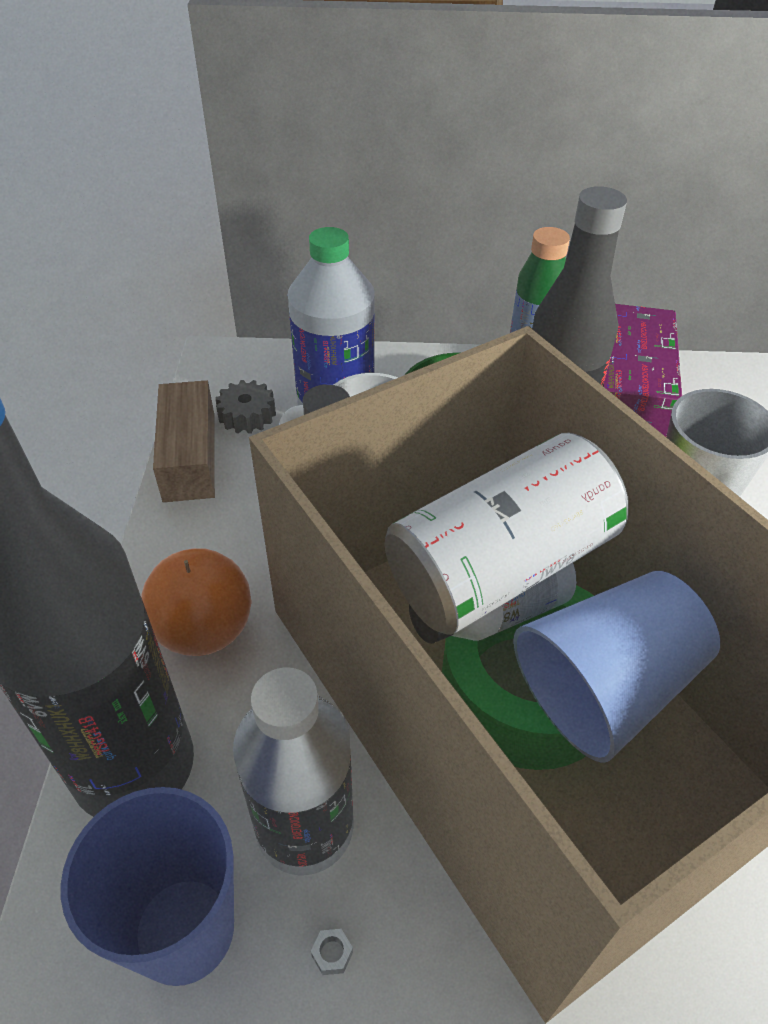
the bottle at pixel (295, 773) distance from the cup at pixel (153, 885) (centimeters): 13.5
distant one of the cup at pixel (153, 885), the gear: gear
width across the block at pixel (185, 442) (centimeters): 4.6
